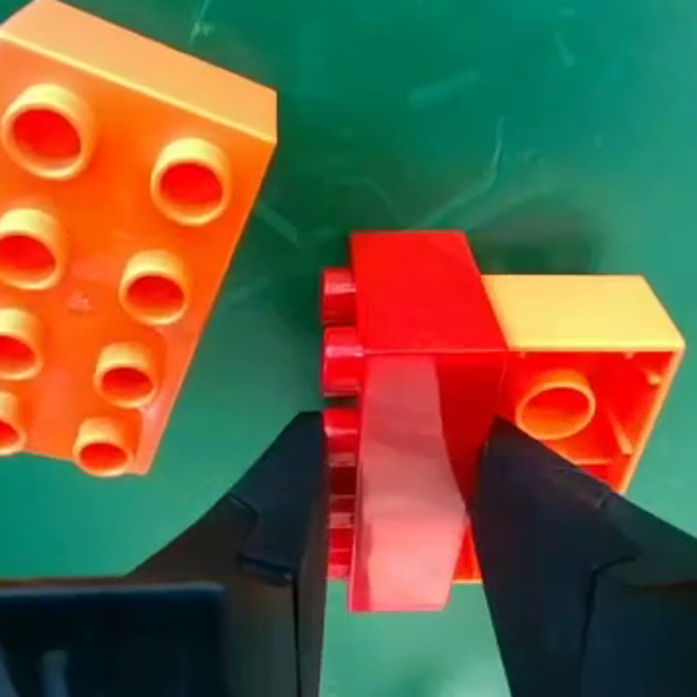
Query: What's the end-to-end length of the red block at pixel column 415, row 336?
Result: ~6.7 centimetres.
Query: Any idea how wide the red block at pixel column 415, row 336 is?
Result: ~2.4 centimetres.
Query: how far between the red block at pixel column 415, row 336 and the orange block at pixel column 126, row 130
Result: ~4.4 centimetres.
